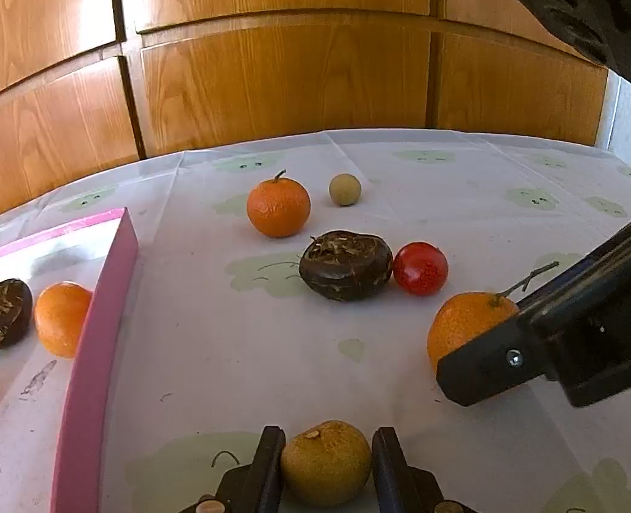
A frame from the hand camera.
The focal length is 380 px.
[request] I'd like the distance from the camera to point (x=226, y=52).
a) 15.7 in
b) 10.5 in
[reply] a
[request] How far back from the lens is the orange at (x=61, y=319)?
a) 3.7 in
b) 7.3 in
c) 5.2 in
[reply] c
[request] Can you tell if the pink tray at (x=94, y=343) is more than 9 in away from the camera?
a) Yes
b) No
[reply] b
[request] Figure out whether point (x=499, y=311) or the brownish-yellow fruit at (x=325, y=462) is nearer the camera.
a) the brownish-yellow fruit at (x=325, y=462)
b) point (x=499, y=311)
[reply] a
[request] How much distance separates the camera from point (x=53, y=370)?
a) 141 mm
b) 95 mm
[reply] a
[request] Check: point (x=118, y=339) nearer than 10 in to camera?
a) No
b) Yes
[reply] b
